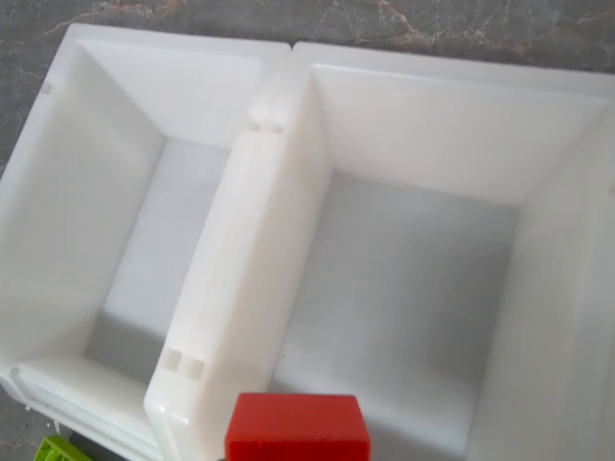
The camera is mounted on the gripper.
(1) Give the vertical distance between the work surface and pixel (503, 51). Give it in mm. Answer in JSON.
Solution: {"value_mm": 0}
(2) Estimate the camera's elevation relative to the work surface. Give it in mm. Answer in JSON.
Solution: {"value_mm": 195}
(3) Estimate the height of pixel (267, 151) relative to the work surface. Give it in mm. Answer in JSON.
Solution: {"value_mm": 84}
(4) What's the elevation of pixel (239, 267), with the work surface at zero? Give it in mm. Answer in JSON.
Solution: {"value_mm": 82}
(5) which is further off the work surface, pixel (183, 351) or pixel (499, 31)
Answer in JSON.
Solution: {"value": "pixel (183, 351)"}
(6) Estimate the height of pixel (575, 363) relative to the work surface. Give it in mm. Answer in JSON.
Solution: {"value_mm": 80}
